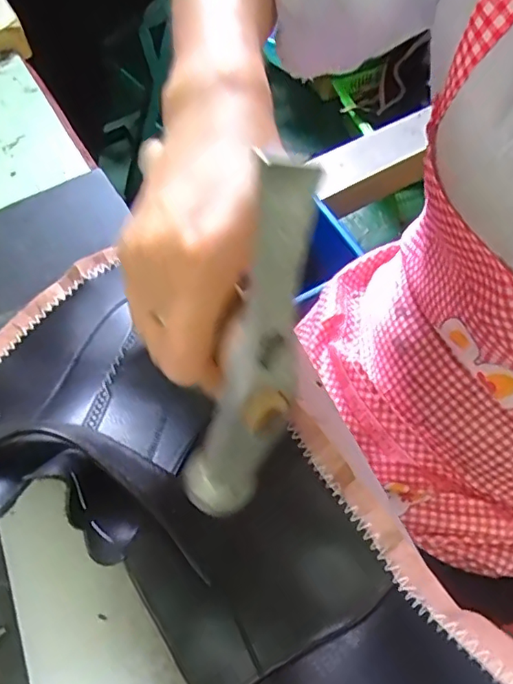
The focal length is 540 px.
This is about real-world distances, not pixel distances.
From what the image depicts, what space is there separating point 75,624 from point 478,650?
185mm

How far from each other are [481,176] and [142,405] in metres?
0.215

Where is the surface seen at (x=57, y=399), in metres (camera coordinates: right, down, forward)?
(-0.121, 0.035, 0.325)

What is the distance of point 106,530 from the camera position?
259 millimetres

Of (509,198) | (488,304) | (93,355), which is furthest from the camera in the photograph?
(93,355)

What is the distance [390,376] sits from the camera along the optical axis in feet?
1.355

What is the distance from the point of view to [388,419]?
0.399 m

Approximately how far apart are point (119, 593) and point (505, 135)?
0.919 ft

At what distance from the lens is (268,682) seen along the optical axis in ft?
0.791

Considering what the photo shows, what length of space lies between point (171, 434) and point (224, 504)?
0.087 meters

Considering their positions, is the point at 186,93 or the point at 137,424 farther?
the point at 137,424

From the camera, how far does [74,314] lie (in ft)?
1.242

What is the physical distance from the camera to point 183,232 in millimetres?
208

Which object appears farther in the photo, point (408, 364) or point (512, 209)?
point (408, 364)

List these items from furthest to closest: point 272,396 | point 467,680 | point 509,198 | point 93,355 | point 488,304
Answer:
1. point 93,355
2. point 488,304
3. point 509,198
4. point 467,680
5. point 272,396

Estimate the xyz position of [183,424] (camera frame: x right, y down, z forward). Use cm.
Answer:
(-4.1, 4.7, 30.5)

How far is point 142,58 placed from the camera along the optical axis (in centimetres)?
117.1

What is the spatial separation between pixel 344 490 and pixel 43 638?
6.56 inches

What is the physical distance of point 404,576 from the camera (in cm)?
25.8

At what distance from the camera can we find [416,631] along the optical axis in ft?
0.764

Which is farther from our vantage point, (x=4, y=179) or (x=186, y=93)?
(x=4, y=179)

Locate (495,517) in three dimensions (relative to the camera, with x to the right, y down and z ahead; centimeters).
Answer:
(17.5, 12.8, 39.1)

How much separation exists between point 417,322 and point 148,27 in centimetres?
99.9
